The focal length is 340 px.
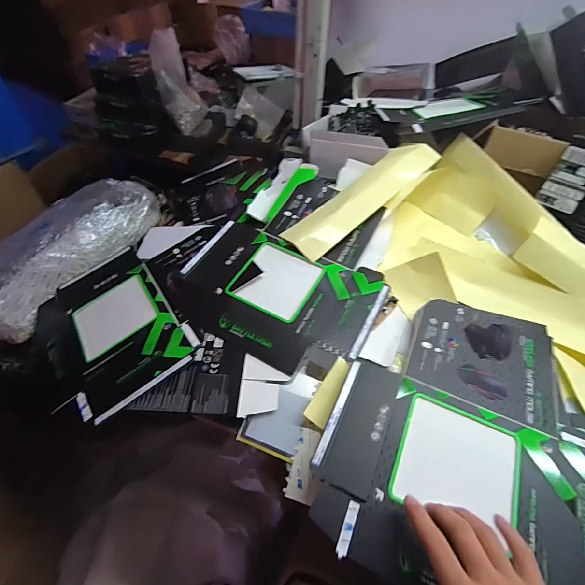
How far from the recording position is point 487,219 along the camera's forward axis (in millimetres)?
632

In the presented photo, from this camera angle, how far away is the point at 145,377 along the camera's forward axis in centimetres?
47.1

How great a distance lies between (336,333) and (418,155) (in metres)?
0.426

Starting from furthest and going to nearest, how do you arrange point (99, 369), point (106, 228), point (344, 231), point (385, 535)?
point (106, 228), point (344, 231), point (99, 369), point (385, 535)

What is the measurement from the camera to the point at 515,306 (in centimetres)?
55.4

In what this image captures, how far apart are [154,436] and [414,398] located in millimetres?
914

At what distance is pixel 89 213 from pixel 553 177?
836mm

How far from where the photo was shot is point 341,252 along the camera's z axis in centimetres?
58.5

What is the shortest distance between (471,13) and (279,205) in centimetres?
67.3

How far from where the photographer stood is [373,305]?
52.1cm

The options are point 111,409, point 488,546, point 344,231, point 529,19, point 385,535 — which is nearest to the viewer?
point 488,546

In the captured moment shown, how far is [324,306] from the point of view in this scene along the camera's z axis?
520 millimetres

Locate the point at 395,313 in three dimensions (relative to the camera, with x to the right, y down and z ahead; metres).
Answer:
(0.164, 0.033, 0.535)

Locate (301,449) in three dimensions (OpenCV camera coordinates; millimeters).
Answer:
(11, 199, 425)

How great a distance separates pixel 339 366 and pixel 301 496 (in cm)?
16.2

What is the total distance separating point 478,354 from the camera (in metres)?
0.466

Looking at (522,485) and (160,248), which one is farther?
(160,248)

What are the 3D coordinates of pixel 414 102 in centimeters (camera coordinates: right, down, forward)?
(29.3, -45.8, 80.5)

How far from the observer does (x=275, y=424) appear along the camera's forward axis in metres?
0.441

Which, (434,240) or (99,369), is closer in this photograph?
(99,369)

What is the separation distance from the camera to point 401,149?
0.678 meters

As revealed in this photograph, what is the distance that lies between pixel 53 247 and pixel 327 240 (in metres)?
0.501

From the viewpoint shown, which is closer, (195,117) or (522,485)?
(522,485)
